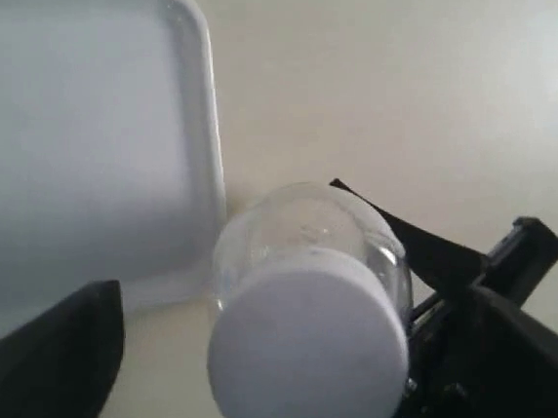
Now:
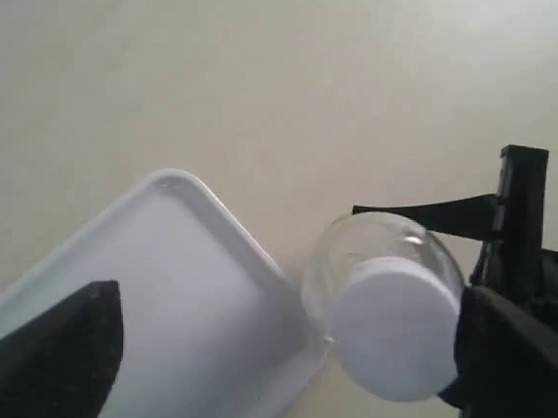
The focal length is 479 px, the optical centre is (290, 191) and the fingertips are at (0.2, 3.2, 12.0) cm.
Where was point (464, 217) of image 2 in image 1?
[445, 262]
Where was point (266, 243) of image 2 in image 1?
[227, 155]
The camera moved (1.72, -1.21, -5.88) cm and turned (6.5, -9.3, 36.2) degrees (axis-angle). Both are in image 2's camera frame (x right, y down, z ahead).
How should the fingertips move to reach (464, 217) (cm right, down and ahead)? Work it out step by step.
In image 1: (445, 262)
Lens distortion: small
With the camera's turn undone = (445, 262) rotated by (-6.5, 9.3, -36.2) degrees = (565, 182)
Disparity in x = 565 - 464 = 101 px
Pixels from centre = 565 - 290 = 275 px
Depth = (focal length * move right - pixels from centre * move ahead) / disparity = (479 * 1.72 - 275 * (-5.88)) / 101 = (823.88 - (-1617)) / 101 = 2440.88 / 101 = 24.2 cm
Right of the camera = (x - centre x) * depth / focal length = (464 - 290) * 24.2 / 479 = 8.8 cm
Down from the camera = (y - centre y) * depth / focal length = (217 - 191) * 24.2 / 479 = 1.3 cm
From the fingertips = (right, down, depth) - fingertips = (8.8, 1.3, 24.2) - (0.2, 3.2, 12.0) = (8.6, -1.9, 12.2) cm
If I closed now, would that point be between the fingertips? no
